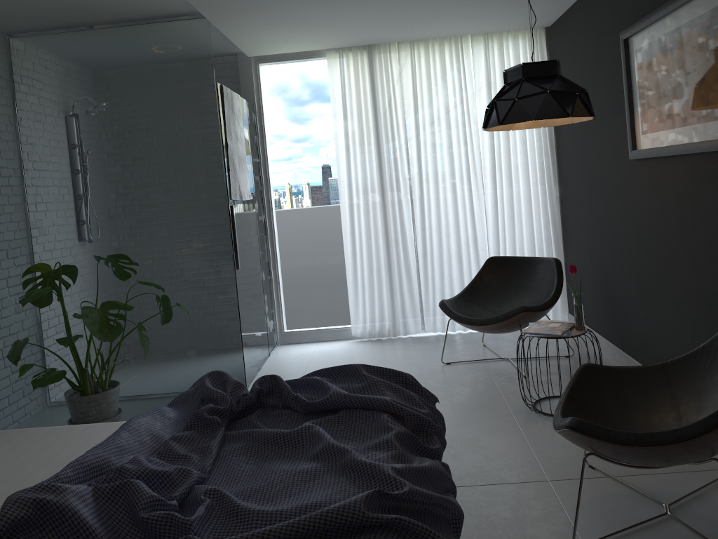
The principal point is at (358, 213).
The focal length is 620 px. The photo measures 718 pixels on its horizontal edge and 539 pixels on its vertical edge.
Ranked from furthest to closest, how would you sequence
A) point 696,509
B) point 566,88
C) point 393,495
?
1. point 566,88
2. point 696,509
3. point 393,495

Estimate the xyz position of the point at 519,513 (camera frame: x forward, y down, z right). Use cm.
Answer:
(241, 116, 63)

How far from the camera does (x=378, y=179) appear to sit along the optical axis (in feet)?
17.3

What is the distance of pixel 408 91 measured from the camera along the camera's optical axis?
521 centimetres

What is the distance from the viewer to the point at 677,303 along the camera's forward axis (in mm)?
3187

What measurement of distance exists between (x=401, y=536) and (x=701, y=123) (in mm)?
2283

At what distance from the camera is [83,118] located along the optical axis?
420cm

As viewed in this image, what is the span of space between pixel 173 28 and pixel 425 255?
264cm

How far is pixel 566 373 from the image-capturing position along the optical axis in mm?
4010

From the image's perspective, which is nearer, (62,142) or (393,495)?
(393,495)

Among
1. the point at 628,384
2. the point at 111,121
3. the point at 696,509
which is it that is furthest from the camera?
the point at 111,121

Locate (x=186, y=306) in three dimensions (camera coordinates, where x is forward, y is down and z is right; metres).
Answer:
(4.23, 0.63, -1.18)

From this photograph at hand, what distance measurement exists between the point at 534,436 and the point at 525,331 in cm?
55

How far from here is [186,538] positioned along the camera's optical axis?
1348mm

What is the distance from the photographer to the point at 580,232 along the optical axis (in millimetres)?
4705

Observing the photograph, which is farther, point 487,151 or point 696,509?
point 487,151

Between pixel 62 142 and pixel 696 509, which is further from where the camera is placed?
pixel 62 142

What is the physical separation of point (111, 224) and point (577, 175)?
338cm

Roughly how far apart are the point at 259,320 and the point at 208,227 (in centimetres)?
98

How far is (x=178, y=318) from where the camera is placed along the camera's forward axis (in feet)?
13.9

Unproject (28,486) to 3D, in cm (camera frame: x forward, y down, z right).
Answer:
(204, 89, -109)

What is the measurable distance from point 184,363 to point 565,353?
269cm

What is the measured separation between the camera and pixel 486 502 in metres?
2.51
